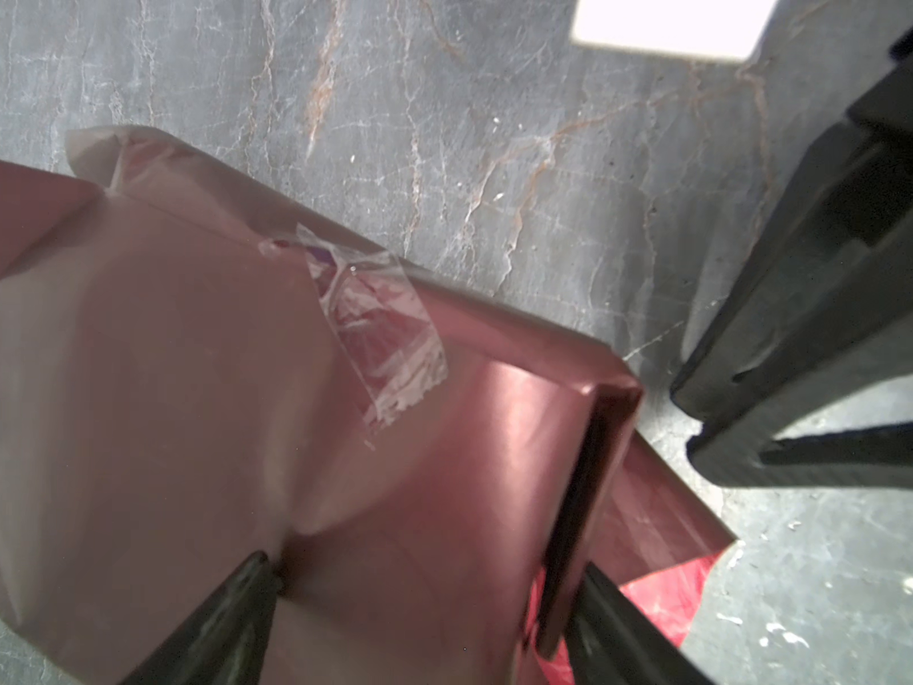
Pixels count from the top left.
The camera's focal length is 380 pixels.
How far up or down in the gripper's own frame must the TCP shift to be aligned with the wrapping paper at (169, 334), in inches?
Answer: Up 1.8 in.
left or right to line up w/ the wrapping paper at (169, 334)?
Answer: Left.
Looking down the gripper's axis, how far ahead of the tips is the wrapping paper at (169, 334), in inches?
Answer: 1.1 in.
